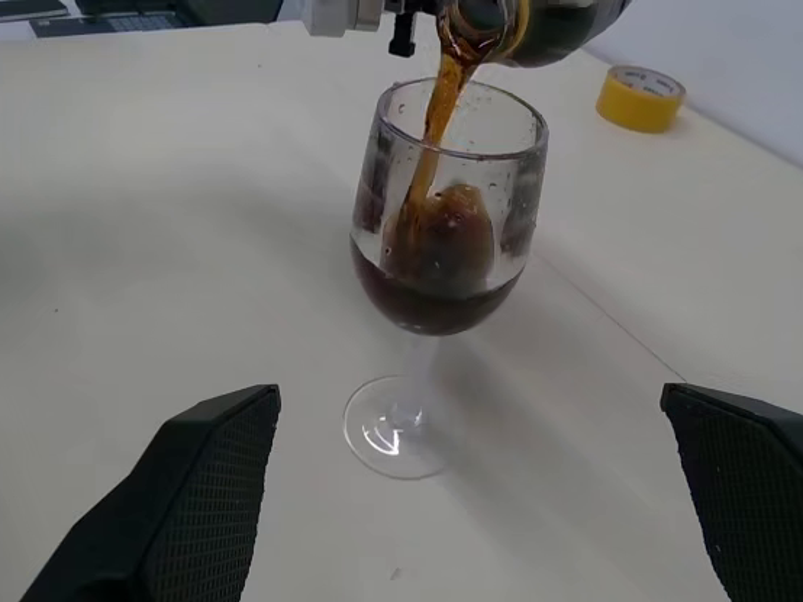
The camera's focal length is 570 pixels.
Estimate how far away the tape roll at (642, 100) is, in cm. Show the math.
Actual span ≈ 8.8 cm
Endpoints: (602, 87), (676, 111)
Span in the image = √((676 − 602)² + (111 − 87)²) = 78 px
Distance = focal length × actual span / span in the image = 570 × 8.8 / 78 = 64.3 cm
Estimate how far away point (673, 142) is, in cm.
64.3
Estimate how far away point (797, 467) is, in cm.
6.9
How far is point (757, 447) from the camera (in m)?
0.076
